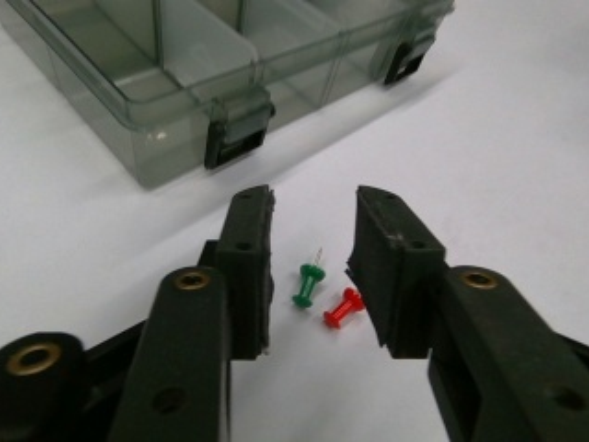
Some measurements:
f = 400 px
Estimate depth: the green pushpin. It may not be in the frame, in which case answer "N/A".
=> 13.4 centimetres.
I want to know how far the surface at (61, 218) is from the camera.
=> 13.4 centimetres.
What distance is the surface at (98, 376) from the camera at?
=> 6.2 centimetres.
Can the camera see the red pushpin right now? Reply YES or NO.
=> YES.
